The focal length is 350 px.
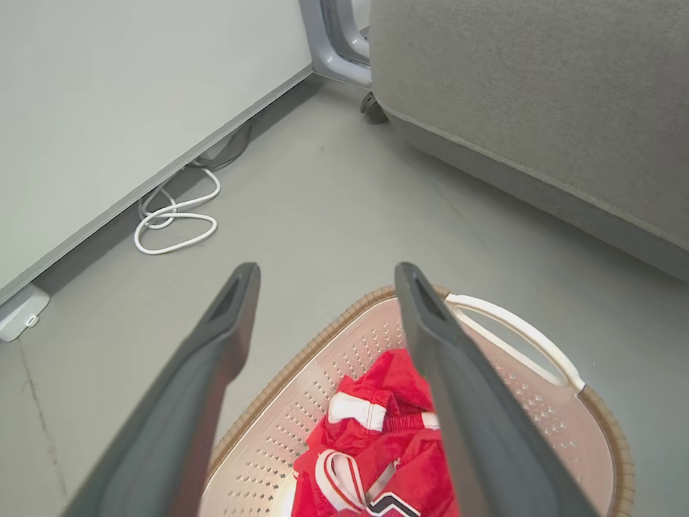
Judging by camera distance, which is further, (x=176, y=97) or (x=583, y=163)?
(x=176, y=97)

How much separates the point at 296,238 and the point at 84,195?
332 millimetres

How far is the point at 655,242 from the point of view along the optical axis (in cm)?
35.8

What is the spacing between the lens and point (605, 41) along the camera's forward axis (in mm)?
272

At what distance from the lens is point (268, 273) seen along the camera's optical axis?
0.538m

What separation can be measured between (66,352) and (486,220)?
0.668 m

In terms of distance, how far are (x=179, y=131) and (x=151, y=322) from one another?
1.040ft

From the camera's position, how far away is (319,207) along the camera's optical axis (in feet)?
1.951

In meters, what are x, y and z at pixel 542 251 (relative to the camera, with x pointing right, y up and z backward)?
(0.274, 0.010, -0.487)

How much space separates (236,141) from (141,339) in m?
0.422

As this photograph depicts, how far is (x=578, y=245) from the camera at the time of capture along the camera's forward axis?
1.577 feet

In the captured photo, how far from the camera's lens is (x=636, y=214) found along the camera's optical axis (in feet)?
1.128

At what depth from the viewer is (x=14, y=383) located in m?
0.503

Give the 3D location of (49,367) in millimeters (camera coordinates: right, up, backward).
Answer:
(-444, -165, -510)

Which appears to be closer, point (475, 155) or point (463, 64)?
point (463, 64)

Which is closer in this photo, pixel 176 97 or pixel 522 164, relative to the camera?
pixel 522 164

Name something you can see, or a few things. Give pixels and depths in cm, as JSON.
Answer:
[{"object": "clothing", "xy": [382, 439], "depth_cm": 32.7}]

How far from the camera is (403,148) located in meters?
0.641
